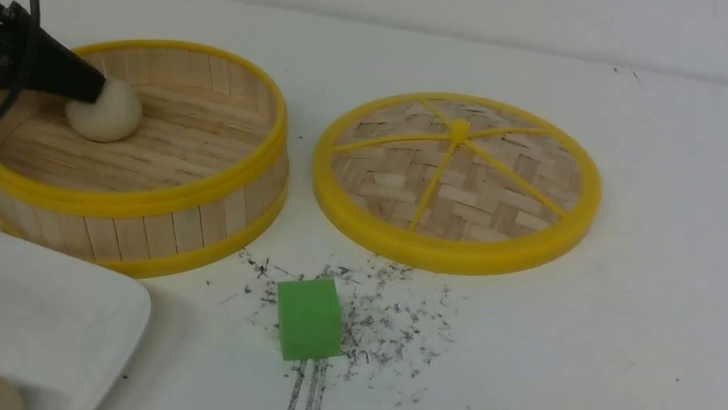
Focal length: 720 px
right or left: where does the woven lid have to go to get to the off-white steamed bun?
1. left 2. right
1.

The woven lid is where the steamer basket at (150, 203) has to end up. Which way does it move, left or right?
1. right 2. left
1.

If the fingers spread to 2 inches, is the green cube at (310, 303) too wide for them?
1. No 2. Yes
1.

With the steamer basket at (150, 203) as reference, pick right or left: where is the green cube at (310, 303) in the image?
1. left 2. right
2.

